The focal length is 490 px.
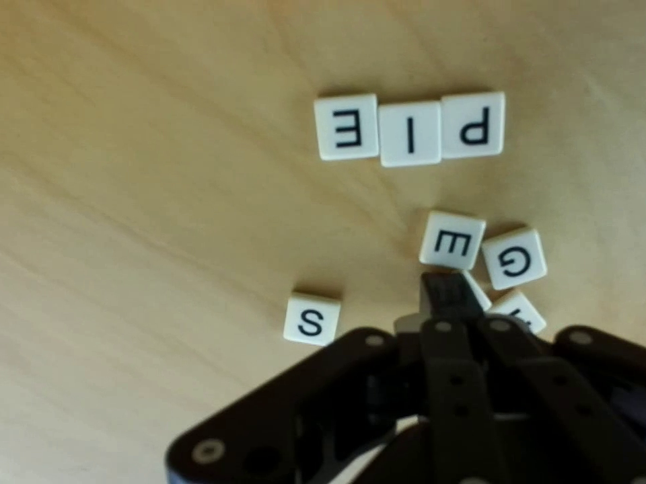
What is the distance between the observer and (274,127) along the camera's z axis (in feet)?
0.508

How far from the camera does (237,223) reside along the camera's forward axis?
16.9 cm

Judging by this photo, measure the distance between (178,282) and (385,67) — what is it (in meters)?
0.103

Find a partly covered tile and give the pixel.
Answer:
(520, 311)

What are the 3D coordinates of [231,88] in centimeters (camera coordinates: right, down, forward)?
(-2.7, -4.6, 15.1)

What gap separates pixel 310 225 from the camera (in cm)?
16.8

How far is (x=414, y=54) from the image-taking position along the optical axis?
0.143 m

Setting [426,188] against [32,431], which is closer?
[426,188]

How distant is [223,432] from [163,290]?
0.101 m

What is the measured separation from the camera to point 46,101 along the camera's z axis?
158 mm

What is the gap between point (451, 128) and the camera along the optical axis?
0.147 metres

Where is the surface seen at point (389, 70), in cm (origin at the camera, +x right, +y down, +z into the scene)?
(2.0, -5.1, 14.5)

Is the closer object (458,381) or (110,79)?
(458,381)

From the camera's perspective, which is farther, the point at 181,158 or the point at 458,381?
the point at 181,158

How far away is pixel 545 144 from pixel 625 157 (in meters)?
0.026

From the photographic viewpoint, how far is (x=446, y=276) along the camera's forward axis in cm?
15.9

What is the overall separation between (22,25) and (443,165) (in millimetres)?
130

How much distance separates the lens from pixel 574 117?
146 millimetres
